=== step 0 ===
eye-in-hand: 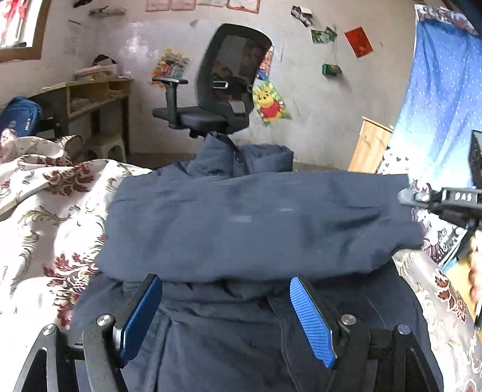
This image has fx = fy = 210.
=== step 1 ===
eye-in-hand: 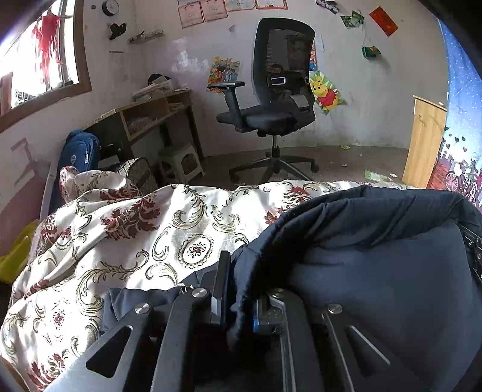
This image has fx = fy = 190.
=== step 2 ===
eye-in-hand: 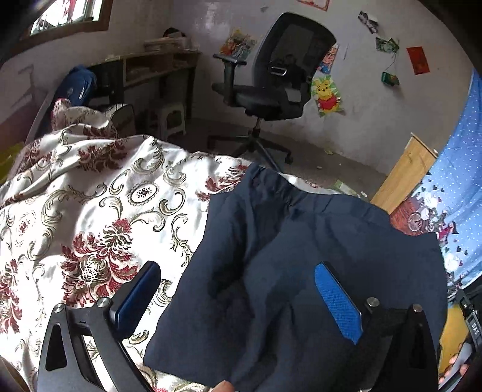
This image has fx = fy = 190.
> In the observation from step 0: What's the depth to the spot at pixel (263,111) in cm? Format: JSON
{"answer_cm": 190.2}
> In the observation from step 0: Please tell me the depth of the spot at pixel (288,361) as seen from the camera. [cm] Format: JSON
{"answer_cm": 15.9}
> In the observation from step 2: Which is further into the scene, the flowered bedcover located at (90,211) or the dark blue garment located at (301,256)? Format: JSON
{"answer": "flowered bedcover"}
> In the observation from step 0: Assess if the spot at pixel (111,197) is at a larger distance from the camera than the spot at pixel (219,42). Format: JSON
{"answer": false}
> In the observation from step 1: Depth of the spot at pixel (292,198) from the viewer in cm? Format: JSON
{"answer_cm": 36.4}
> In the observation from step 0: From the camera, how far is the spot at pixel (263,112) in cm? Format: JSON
{"answer_cm": 190.7}
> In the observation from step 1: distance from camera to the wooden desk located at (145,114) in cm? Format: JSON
{"answer_cm": 80.6}
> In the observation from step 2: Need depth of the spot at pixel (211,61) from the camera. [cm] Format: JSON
{"answer_cm": 127.5}
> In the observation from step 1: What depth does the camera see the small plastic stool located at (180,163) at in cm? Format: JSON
{"answer_cm": 130.5}
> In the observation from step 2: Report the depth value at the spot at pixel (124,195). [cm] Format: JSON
{"answer_cm": 34.3}
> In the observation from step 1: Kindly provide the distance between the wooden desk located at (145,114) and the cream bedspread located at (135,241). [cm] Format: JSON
{"answer_cm": 79.9}
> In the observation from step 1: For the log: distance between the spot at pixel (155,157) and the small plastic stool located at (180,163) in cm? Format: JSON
{"answer_cm": 35.4}
